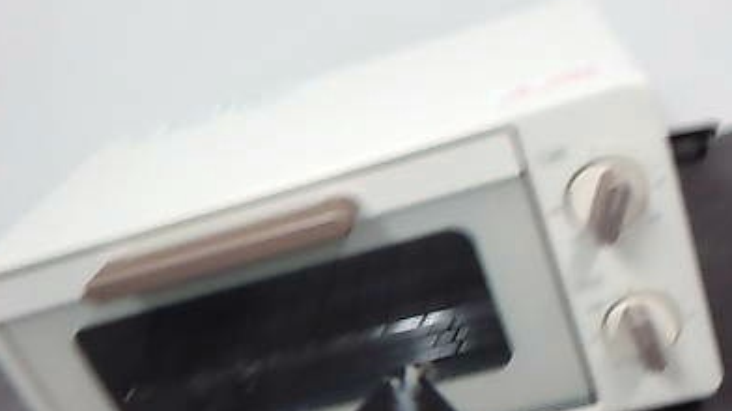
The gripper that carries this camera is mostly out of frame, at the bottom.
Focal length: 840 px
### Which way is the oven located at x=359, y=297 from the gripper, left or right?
Left

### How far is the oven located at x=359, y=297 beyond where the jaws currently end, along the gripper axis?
273 mm

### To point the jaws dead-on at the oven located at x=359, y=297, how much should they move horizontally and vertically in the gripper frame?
25 mm left / 112 mm down

